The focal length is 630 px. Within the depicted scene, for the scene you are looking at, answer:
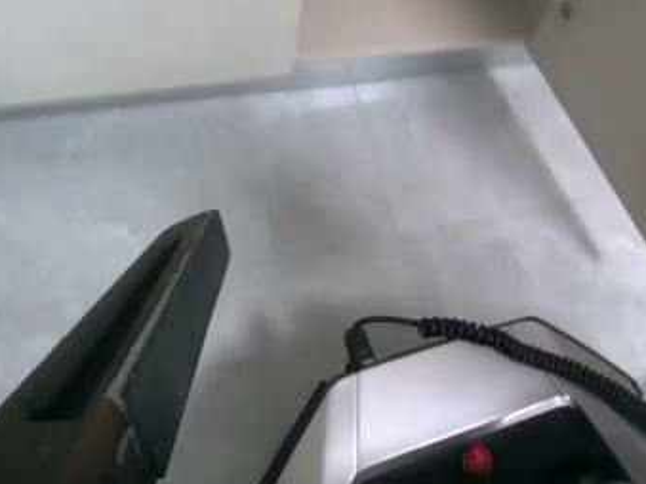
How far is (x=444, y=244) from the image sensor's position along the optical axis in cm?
89.8

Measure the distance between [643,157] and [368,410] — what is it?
0.479 meters

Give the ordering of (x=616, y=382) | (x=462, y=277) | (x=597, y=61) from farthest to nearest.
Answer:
(x=462, y=277) → (x=597, y=61) → (x=616, y=382)

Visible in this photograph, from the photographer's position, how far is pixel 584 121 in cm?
82.1

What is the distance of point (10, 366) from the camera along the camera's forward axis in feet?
2.478

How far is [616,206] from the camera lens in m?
0.972

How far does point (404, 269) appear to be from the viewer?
0.875m

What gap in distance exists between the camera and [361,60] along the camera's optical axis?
2.724 ft

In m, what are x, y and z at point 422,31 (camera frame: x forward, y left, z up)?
(0.836, -0.135, 0.282)

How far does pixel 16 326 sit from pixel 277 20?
1.507 ft

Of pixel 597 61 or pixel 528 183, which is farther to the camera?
pixel 528 183

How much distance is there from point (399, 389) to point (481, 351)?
9.0 centimetres

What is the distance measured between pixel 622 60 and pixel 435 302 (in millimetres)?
396

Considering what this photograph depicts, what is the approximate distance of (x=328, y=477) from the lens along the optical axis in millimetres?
540

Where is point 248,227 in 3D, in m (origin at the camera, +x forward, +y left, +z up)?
(0.860, 0.095, 0.019)

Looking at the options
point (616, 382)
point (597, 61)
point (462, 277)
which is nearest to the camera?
point (616, 382)

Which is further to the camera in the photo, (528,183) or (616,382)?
(528,183)

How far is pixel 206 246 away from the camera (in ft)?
0.547

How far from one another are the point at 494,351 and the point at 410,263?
11.75 inches

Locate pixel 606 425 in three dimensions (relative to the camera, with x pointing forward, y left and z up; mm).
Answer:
(588, -284, -185)

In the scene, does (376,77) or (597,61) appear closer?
(597,61)

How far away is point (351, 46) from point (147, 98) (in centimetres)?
28.0

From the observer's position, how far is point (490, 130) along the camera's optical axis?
971 millimetres
